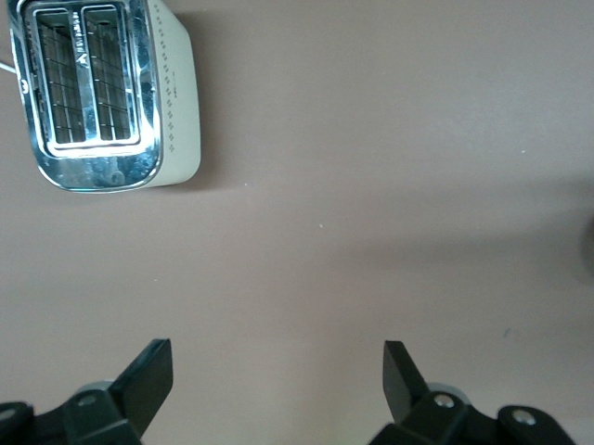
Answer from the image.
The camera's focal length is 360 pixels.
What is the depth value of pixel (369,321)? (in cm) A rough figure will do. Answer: It's roughly 62 cm from the lens.
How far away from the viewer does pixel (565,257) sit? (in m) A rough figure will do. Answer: About 0.60 m from the camera.
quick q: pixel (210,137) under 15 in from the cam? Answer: no
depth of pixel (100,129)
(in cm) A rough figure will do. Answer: 41 cm.
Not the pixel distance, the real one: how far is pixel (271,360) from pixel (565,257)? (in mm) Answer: Estimated: 530 mm.
